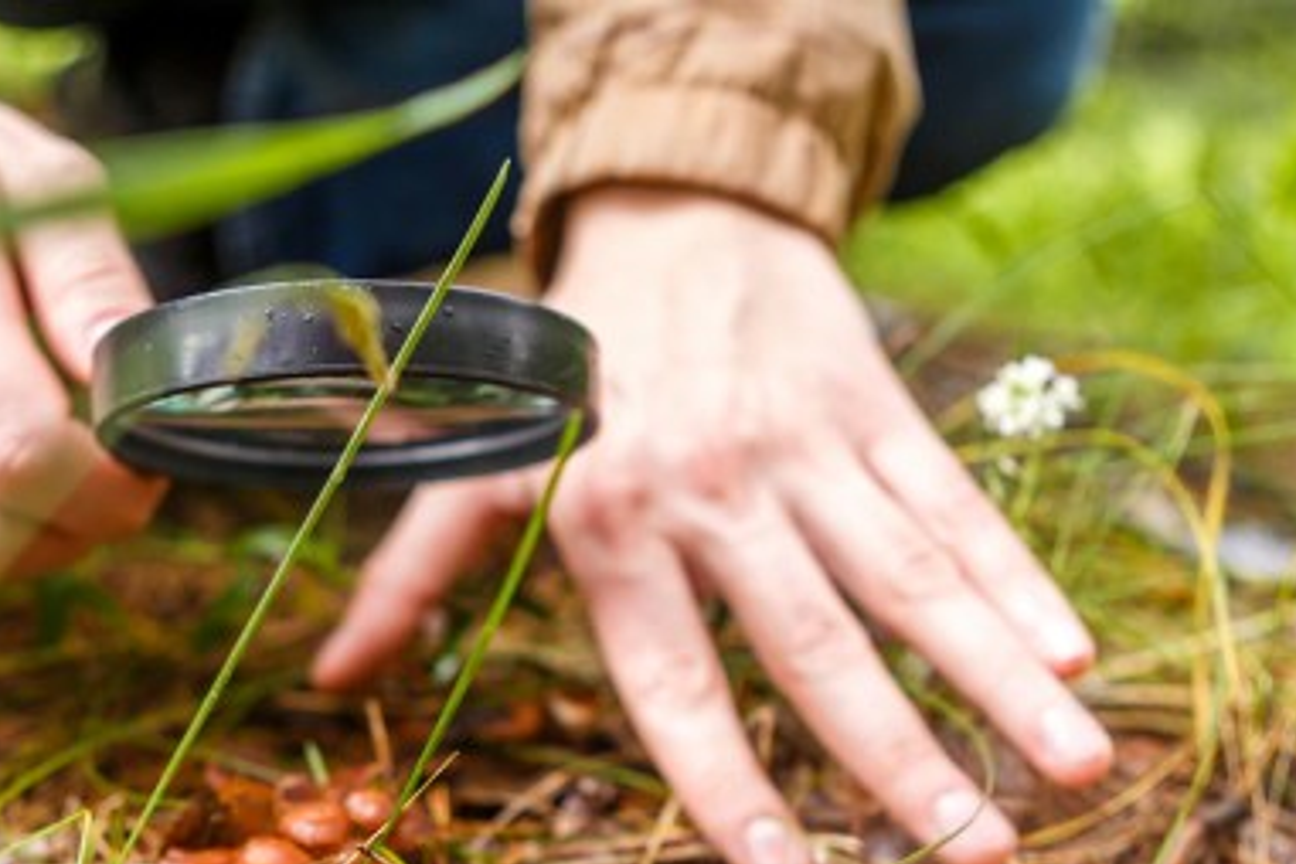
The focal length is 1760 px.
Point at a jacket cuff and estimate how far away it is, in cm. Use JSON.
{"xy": [688, 161], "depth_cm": 42.2}
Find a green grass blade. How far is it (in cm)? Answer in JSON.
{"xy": [236, 661], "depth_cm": 28.0}
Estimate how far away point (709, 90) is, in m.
0.43
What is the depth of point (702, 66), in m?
0.43
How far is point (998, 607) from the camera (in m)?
0.39
